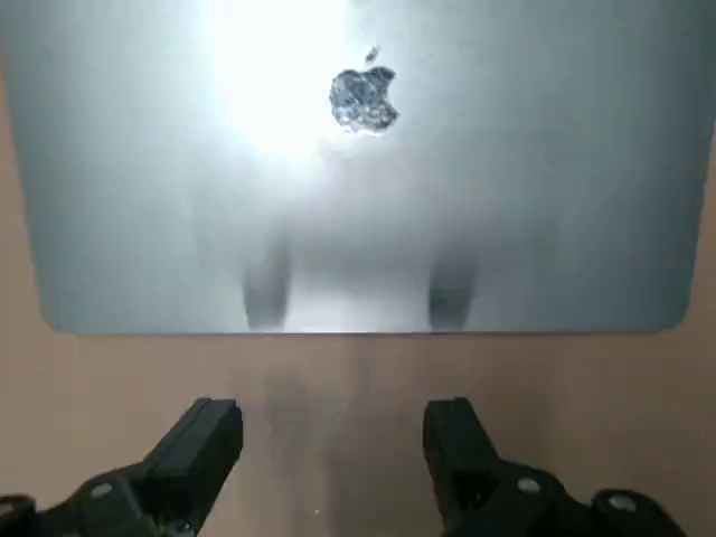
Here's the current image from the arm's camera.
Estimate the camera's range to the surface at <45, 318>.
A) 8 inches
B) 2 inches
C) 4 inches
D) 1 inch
A) 8 inches
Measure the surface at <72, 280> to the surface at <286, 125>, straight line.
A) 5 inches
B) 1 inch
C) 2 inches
A) 5 inches
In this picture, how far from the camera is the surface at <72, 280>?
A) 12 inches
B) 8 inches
B) 8 inches
